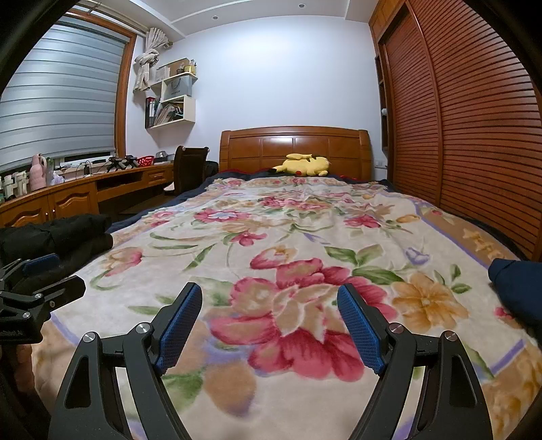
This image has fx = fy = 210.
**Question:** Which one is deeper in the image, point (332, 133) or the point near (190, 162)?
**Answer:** Point (332, 133), it's more distant.

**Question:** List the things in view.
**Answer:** A bed with a floral cover, a wooden headboard, a yellow plush toy, a wooden desk, wall shelves, a window blind, slatted wooden doors and black gripper fingers.

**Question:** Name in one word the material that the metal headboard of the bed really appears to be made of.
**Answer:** Wood

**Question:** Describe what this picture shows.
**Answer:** A bedroom with a large bed under a floral cover, seen from low over the bed, with a wooden headboard, a desk along the left, shelves on the wall and black gripper fingers in the foreground.

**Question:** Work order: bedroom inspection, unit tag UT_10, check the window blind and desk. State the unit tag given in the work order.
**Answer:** The tag is UT_10

